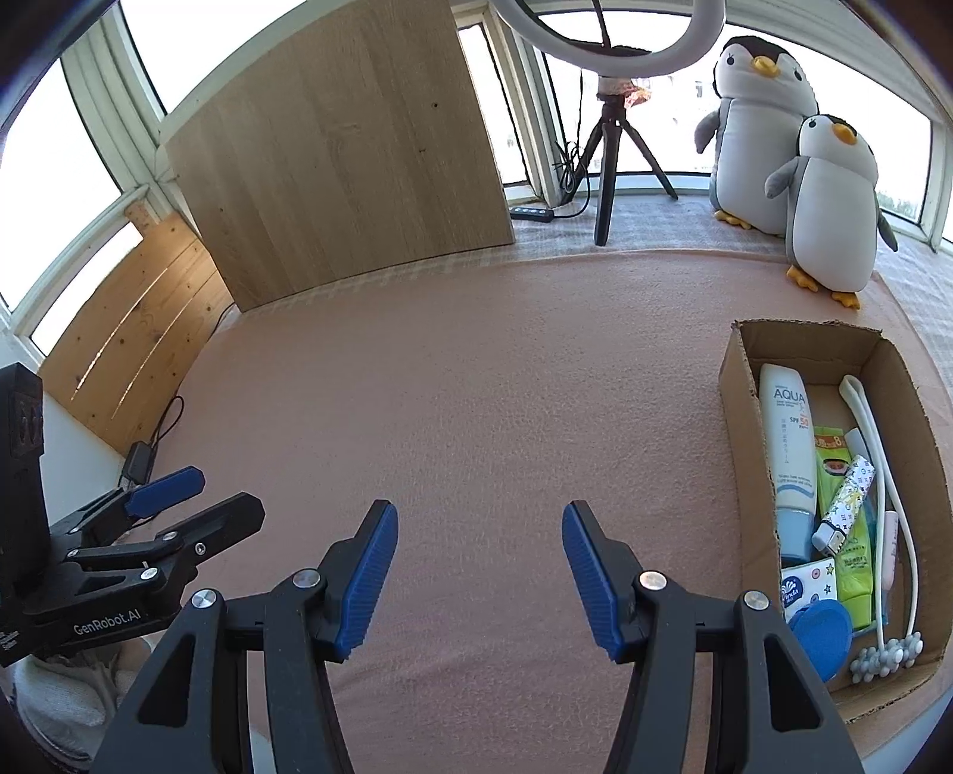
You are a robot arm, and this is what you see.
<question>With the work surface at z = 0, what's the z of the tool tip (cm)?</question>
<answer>11.4</answer>
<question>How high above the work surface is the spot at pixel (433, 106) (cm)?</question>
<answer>20.3</answer>
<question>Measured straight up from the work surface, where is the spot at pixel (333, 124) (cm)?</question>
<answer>23.2</answer>
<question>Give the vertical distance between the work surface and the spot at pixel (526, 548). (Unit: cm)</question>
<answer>0.0</answer>
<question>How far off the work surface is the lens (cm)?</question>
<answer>23.6</answer>
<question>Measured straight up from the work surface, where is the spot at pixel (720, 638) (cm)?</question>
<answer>14.8</answer>
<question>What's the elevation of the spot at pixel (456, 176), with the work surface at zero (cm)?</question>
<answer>10.4</answer>
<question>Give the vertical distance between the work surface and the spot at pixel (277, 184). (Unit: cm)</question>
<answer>18.9</answer>
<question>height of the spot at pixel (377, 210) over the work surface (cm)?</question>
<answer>8.9</answer>
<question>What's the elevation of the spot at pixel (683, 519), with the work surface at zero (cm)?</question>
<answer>0.0</answer>
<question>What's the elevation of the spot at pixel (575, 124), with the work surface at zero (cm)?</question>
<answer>12.1</answer>
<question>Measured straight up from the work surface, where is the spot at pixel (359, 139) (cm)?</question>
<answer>19.5</answer>
